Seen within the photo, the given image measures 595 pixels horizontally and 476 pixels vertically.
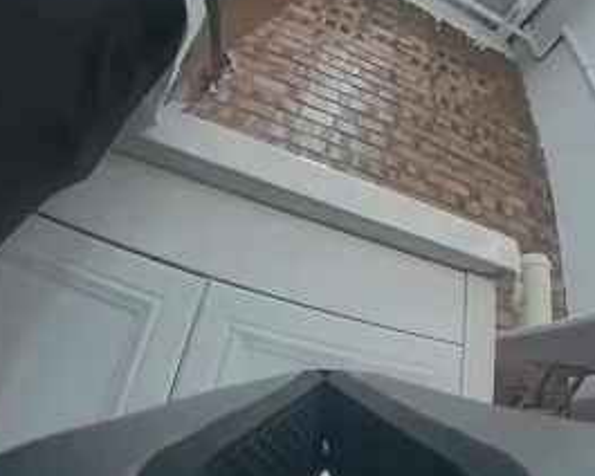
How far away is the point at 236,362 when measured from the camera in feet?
0.97

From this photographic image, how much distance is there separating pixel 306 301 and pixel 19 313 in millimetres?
268

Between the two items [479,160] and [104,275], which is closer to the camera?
[104,275]

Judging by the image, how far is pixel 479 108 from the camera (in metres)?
1.36

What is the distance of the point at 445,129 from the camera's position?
123.4 cm

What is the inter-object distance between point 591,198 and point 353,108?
104.9cm

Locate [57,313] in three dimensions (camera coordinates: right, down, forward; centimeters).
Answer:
(-21.5, 6.9, 27.2)

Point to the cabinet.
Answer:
(281, 315)

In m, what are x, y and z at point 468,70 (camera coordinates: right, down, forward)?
(0.851, -0.840, 1.453)

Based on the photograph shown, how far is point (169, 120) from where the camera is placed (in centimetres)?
31.7

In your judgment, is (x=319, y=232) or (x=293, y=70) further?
(x=293, y=70)

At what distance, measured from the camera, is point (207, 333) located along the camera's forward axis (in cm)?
29.9

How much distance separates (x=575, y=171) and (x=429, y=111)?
726mm

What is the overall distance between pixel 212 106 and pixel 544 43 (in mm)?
1872

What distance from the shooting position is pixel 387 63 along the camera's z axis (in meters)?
1.28

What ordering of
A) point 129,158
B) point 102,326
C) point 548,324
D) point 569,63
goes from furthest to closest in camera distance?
1. point 569,63
2. point 548,324
3. point 129,158
4. point 102,326

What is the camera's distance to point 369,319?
340 millimetres

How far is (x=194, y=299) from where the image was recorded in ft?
1.00
